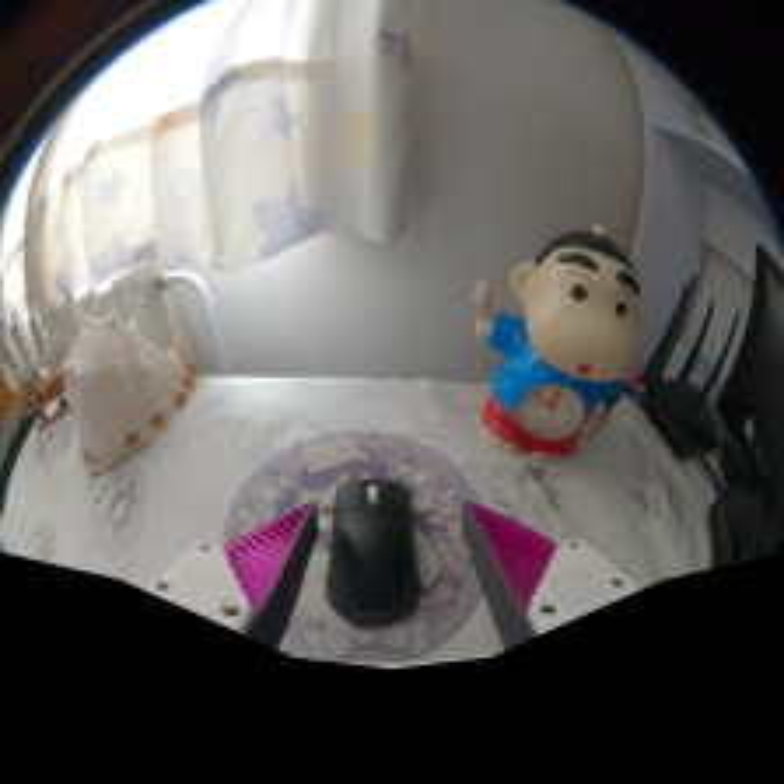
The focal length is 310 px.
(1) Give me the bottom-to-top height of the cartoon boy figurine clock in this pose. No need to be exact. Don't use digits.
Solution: Twenty-one centimetres
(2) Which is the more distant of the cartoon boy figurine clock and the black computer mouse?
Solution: The cartoon boy figurine clock
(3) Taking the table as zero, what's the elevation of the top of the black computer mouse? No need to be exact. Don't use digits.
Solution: Three centimetres
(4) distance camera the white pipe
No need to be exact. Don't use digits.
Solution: Forty-three centimetres
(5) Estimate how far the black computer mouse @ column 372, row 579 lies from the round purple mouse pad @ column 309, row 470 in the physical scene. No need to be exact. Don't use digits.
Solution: Twelve centimetres
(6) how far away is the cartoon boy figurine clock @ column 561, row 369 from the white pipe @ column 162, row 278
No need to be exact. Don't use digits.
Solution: Sixty-five centimetres
